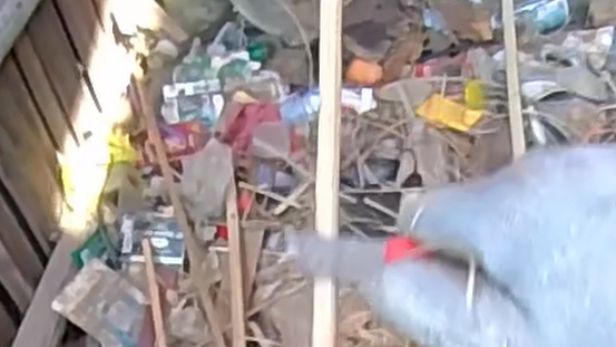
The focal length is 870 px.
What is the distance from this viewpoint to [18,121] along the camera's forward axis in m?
1.001

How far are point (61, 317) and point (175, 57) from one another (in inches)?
16.15

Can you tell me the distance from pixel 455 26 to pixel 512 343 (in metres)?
1.015

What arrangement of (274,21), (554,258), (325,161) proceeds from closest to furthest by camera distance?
(554,258), (325,161), (274,21)

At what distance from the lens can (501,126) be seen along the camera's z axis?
1.125 meters

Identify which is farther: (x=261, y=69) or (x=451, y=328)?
(x=261, y=69)

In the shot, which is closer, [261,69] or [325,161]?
[325,161]

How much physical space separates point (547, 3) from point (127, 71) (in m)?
0.612

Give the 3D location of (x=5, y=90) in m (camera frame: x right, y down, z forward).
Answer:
(-0.313, -0.086, 0.971)

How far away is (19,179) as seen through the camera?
1.001 meters

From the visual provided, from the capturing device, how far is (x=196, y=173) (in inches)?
43.74

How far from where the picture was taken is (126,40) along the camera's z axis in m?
1.253

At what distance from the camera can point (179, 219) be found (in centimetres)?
106.4

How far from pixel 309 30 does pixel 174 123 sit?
0.241m

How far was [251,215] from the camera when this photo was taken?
3.495 ft

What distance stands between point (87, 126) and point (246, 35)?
10.20 inches

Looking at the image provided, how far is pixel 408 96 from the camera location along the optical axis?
45.44 inches

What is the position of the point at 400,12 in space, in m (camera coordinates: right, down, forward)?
(0.136, -0.235, 1.278)

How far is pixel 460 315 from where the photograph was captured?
29.2cm

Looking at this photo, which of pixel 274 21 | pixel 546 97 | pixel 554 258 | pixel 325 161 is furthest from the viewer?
pixel 274 21

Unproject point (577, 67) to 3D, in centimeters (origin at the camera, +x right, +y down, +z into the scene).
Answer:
(38.0, -15.0, 119.9)

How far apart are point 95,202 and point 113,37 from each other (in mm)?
281

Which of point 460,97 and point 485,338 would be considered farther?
point 460,97
